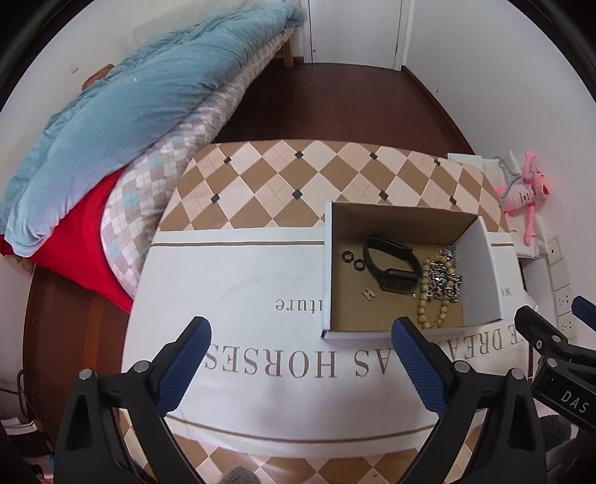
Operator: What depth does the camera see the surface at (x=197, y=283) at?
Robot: It's roughly 260 mm from the lens.
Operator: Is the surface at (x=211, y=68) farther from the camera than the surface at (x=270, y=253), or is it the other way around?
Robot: Probably the surface at (x=211, y=68).
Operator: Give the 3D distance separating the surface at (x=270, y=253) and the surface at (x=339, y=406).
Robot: ~190 mm
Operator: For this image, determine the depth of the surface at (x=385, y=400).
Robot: Depth: 191 mm.
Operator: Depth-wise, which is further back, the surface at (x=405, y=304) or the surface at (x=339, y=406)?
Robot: The surface at (x=405, y=304) is deeper.
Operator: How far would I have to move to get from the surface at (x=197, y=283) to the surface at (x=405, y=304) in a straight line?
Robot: Estimated: 246 mm.
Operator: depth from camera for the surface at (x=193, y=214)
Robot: 306 mm, roughly.
